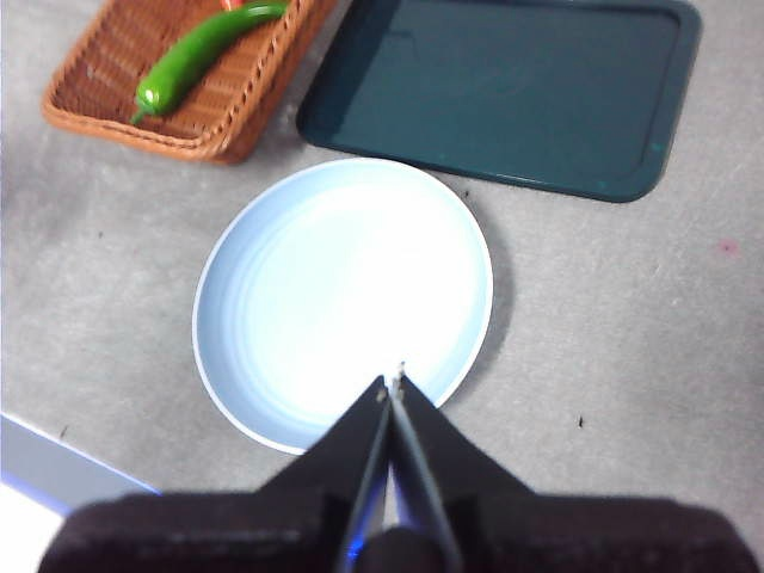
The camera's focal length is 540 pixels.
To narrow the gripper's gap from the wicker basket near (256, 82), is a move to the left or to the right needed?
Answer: left
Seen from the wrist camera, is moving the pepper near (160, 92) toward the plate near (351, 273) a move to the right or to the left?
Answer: right
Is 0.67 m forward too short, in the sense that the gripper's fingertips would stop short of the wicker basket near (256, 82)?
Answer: no
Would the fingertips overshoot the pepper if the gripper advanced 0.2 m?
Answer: no
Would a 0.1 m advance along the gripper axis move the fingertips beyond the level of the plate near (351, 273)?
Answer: no
